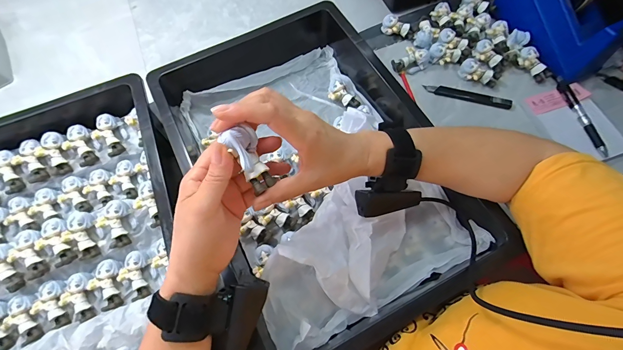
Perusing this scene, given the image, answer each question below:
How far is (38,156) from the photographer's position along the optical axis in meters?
0.429

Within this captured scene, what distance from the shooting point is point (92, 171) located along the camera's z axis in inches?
17.36

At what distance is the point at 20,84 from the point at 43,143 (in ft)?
0.772

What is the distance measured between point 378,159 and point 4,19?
2.707 ft

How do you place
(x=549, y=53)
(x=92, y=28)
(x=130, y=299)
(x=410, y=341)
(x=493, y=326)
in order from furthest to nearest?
(x=92, y=28) > (x=549, y=53) > (x=130, y=299) > (x=410, y=341) > (x=493, y=326)

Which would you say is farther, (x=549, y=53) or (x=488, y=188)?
(x=549, y=53)

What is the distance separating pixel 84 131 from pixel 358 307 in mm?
453

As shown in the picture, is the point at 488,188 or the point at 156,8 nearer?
the point at 488,188

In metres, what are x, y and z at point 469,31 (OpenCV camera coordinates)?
(0.268, -0.243, 0.507)

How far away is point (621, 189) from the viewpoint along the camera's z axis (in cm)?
23.7

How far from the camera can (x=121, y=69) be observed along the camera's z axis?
55.2 cm

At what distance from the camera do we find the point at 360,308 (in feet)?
1.059

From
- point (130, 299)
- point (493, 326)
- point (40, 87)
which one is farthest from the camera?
point (40, 87)

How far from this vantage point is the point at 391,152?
292 mm

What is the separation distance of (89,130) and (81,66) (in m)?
0.212

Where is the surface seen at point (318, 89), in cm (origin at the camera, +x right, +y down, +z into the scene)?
(1.2, -14.4, 50.6)

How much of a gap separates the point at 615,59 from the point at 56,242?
0.806 meters

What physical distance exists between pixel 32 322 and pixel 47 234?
111mm

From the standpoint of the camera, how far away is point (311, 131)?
0.832ft

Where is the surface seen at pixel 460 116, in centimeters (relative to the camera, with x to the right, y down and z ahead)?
(23.7, -9.2, 47.3)

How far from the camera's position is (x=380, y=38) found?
547 mm

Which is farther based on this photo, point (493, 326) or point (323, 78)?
point (323, 78)

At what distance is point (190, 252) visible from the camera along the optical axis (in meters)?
0.236
